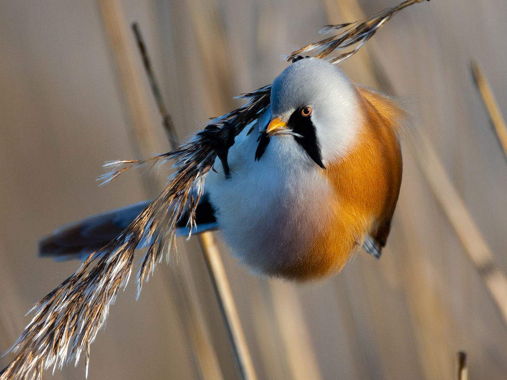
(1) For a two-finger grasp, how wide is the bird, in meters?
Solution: approx. 0.055 meters
